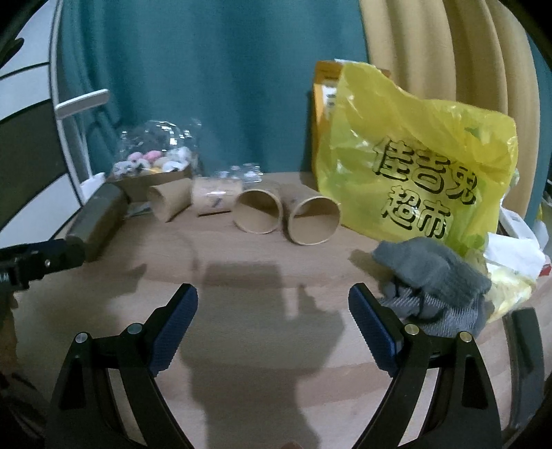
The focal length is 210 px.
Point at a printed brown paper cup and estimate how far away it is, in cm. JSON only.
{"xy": [313, 216], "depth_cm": 30.7}
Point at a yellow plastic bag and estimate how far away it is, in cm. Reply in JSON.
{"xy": [409, 167], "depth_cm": 24.5}
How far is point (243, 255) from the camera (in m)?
0.282
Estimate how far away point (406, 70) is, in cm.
31.9
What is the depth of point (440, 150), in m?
0.192
